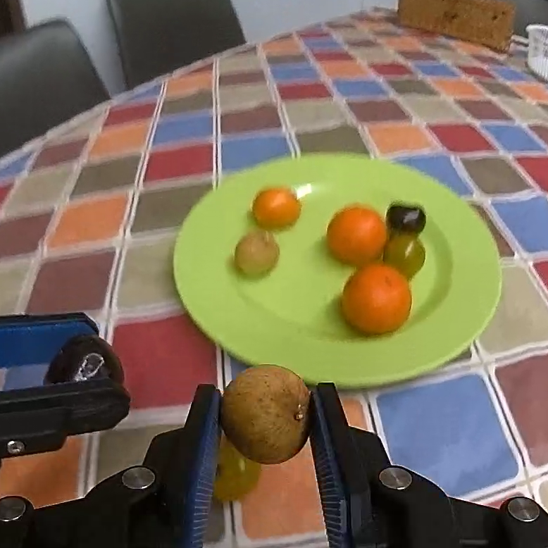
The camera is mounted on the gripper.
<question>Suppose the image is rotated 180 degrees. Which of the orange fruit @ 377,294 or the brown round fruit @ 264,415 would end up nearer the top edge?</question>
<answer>The brown round fruit.</answer>
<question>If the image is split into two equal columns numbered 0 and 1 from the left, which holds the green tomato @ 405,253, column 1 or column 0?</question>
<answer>Column 1.</answer>
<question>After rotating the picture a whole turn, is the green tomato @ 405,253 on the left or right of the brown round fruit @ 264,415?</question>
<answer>Right.</answer>
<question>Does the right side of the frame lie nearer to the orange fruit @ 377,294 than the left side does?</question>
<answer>Yes.</answer>
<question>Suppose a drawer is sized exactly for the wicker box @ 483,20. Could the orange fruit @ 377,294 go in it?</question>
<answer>Yes.</answer>
